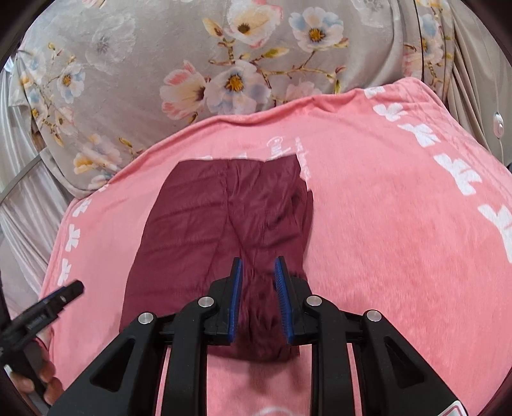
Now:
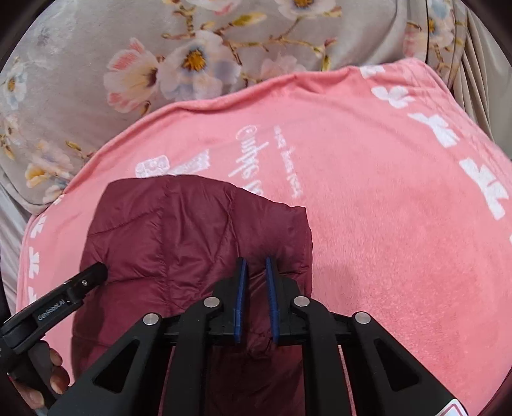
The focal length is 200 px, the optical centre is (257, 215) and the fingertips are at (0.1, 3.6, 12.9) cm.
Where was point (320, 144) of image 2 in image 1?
[326, 148]
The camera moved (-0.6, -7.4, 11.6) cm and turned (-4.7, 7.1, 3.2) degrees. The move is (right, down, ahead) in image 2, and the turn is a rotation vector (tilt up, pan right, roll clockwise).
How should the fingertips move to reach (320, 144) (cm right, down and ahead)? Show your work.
Same point in image 1: (326, 148)
Lens distortion: too large to triangulate
Estimated depth ~ 27.8 cm
Right of the camera ~ 9.6 cm
Down from the camera ~ -10.8 cm
Offset = (right, down, depth) - fingertips = (9.6, -10.8, 27.8) - (0.1, 3.6, 12.9) = (9.5, -14.4, 14.9) cm
Would closing now pinch that exact spot? no
